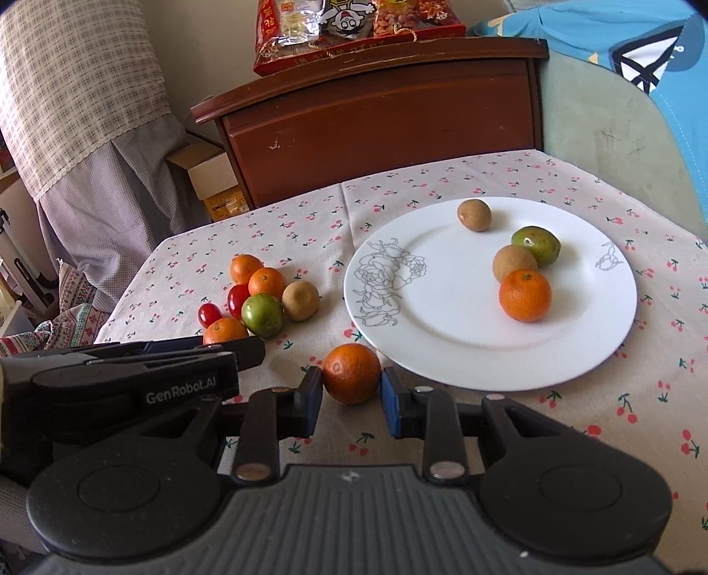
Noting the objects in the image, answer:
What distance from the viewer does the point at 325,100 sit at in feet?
1.203

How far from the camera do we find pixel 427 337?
0.178 metres

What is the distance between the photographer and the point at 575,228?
0.700ft

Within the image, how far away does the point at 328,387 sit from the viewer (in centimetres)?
14.1

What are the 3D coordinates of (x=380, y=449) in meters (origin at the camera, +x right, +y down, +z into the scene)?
(0.015, 0.071, 0.142)

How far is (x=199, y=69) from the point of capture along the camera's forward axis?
0.636 meters

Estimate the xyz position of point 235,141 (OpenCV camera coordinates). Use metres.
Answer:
(-0.159, -0.217, 0.403)

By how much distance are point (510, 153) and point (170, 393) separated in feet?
1.534

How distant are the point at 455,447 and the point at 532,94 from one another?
0.483 meters

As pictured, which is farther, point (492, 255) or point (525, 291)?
point (492, 255)

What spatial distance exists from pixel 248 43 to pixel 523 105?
2.162 ft

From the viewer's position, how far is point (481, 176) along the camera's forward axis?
345mm

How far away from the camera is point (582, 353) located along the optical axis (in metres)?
0.135

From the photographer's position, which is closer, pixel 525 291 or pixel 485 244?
pixel 525 291

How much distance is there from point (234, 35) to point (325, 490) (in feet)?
3.001

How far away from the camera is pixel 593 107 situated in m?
0.248

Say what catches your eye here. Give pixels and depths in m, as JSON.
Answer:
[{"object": "orange", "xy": [351, 373], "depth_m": 0.136}, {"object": "plate", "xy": [442, 335], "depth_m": 0.181}, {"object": "desk", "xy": [575, 177], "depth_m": 0.300}]

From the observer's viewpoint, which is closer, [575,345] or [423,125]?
[575,345]
